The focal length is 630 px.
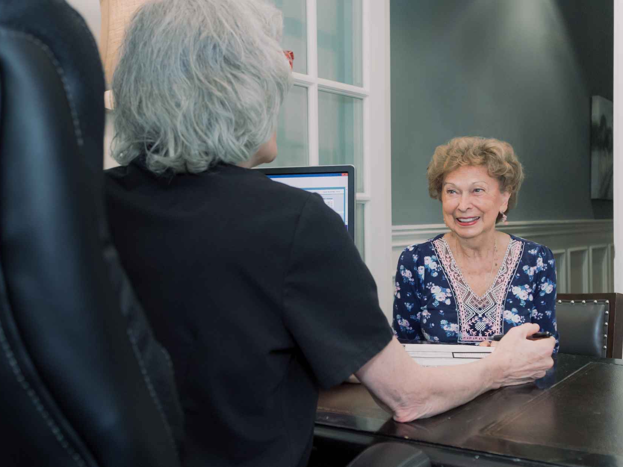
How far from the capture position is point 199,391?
0.75m

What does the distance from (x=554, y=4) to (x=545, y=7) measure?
0.24 metres

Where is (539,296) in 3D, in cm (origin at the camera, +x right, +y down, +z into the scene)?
(70, 19, 194)

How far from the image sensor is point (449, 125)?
3991mm

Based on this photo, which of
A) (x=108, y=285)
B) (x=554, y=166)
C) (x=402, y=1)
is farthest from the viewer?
(x=554, y=166)

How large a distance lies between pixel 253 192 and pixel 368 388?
0.35m

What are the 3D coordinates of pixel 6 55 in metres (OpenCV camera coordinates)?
(-0.19, -0.11, 0.39)

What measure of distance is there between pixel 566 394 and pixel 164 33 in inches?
36.8

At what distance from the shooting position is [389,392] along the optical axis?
941 millimetres

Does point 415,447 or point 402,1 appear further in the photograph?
point 402,1

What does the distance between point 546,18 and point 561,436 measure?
4.93 metres

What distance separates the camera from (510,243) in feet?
6.86

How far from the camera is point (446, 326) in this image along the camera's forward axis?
1960 mm

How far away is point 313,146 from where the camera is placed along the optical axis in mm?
2492

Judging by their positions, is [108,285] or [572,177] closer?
[108,285]

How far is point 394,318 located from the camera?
6.98 feet

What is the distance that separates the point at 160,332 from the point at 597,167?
5994 mm

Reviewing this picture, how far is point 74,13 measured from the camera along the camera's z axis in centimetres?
44

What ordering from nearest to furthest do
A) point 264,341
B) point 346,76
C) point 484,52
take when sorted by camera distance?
point 264,341, point 346,76, point 484,52

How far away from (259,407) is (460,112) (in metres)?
3.60

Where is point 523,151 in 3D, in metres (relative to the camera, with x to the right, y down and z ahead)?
(1.62, -0.63, 4.84)

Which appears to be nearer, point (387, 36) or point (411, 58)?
point (387, 36)

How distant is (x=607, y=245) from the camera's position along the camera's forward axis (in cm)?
630
